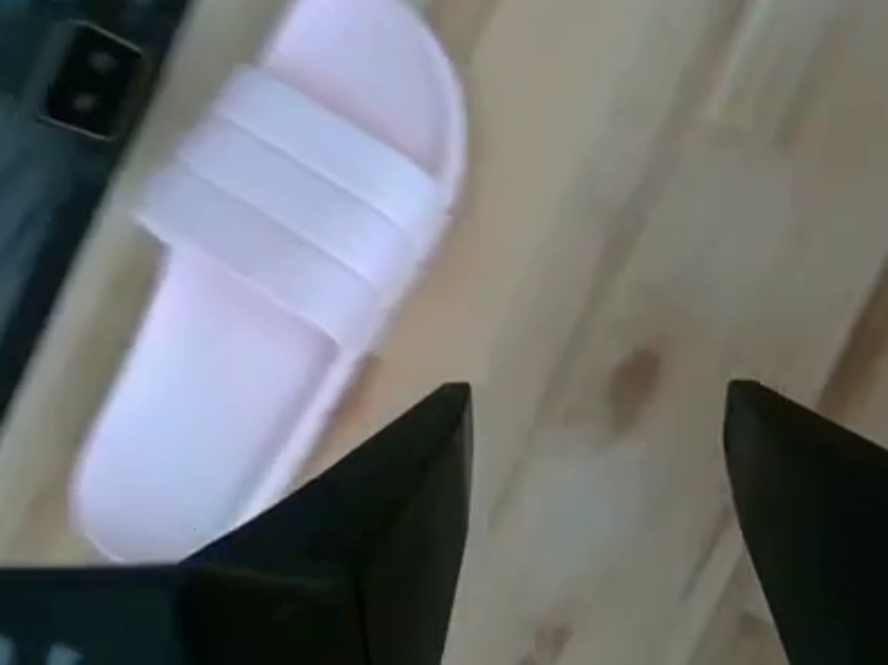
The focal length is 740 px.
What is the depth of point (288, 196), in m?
0.263
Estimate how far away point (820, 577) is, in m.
0.078
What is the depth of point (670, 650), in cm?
28.5
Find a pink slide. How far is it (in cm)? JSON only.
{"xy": [303, 194], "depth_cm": 26.4}
